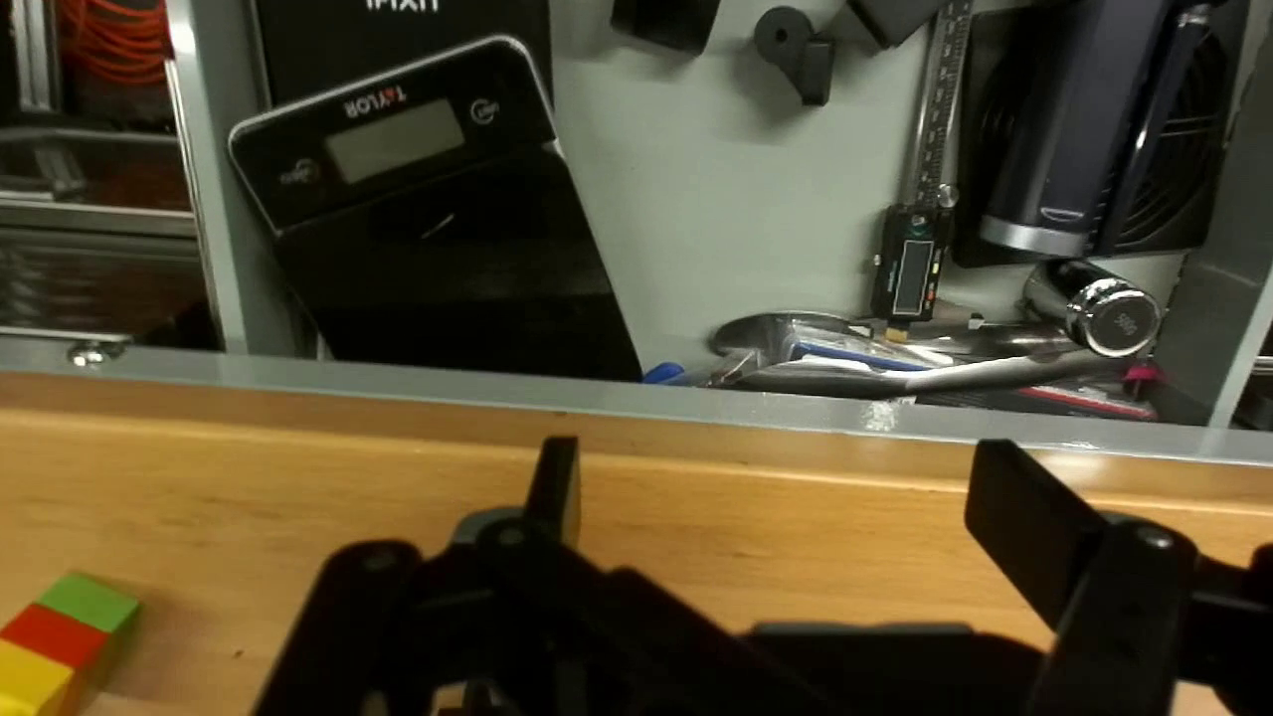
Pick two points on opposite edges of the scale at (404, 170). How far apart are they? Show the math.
Real size: about 14.7 cm
Opposite edges: (299, 297), (579, 201)
Apparent size = sqrt((579 - 299)^2 + (297 - 201)^2) = 296 px
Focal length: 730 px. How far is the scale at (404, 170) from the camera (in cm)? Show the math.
Distance = focal length * real size / apparent size = 730 * 14.7 / 296 = 36.3 cm
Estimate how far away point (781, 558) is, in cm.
29.8
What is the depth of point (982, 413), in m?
0.34
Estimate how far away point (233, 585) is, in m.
0.31
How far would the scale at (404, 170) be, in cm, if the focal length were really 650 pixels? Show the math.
Distance = focal length * real size / apparent size = 650 * 14.7 / 296 = 32.3 cm
